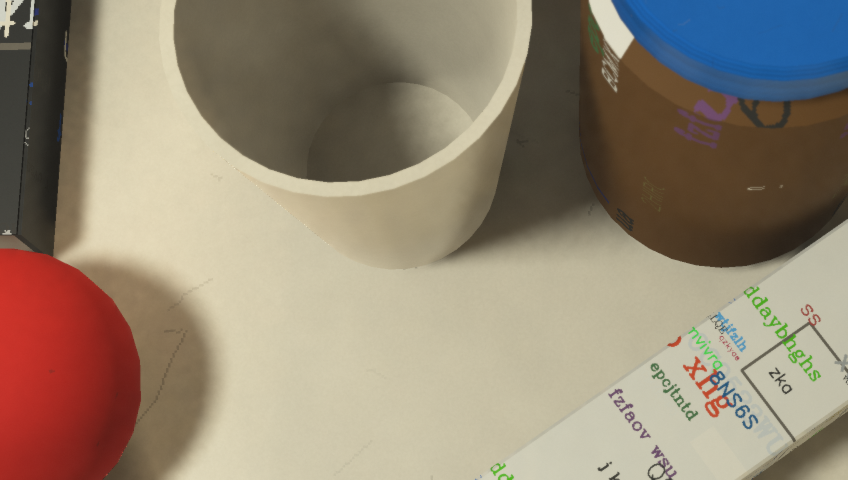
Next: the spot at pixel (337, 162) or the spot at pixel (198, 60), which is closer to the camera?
The spot at pixel (198, 60)
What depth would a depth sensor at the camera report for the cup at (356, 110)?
About 44.2 cm
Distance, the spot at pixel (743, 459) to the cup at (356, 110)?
About 14.2 cm
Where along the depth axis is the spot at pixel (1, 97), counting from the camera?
About 42.7 cm
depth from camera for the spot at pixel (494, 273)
About 43.1 cm
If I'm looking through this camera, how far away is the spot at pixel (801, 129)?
About 31.5 cm
